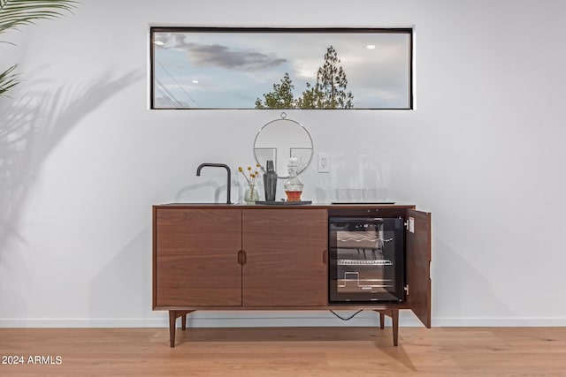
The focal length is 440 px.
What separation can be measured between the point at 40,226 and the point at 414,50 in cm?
263

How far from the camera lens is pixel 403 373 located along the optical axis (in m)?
2.06

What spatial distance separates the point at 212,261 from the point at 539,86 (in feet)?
7.55

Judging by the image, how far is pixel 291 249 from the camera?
238 centimetres

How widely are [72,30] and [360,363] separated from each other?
2597mm

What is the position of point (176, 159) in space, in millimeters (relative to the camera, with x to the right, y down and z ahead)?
(-676, -185, 2777)

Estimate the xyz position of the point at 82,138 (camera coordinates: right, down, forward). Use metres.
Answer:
(-1.27, -0.32, 2.76)

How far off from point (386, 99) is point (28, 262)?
2.51 m

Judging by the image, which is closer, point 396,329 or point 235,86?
point 396,329

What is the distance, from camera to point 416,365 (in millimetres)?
2156

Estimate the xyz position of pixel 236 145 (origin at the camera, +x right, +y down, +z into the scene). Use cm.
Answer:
(-30, -28, 279)

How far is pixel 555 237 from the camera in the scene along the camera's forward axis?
2770 mm

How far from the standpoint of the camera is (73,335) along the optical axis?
261 cm

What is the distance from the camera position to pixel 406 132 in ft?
9.15

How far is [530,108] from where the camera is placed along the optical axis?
277 centimetres

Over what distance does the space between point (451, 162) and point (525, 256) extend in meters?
0.76

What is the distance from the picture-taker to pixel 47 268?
2.75 meters

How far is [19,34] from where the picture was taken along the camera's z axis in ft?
8.96

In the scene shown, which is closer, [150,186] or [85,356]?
[85,356]

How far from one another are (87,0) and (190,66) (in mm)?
744

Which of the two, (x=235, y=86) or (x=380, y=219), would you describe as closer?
(x=380, y=219)
